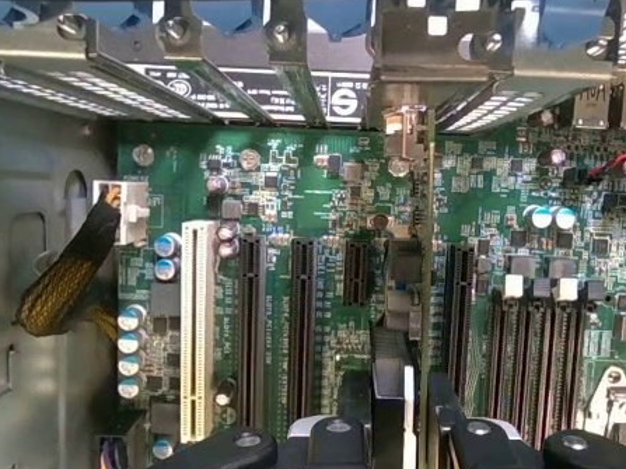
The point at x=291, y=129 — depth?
218 millimetres from the camera.
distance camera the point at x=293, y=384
The depth is 221 millimetres.
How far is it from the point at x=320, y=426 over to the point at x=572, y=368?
Approximately 147 millimetres.
